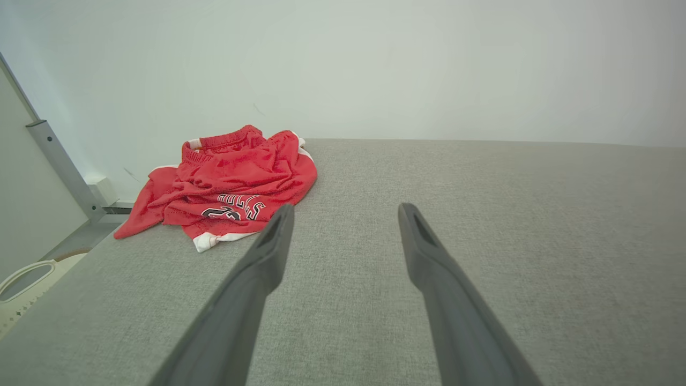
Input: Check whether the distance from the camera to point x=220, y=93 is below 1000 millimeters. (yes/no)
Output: yes
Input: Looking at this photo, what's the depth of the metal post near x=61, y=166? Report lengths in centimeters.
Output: Depth: 64.4 centimeters.
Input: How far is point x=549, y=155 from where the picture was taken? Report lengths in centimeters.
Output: 37.1 centimeters or so.
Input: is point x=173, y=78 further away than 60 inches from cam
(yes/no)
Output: no
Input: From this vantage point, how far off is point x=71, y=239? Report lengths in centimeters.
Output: Maybe 66.9 centimeters.
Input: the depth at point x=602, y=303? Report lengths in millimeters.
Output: 183 millimeters from the camera.
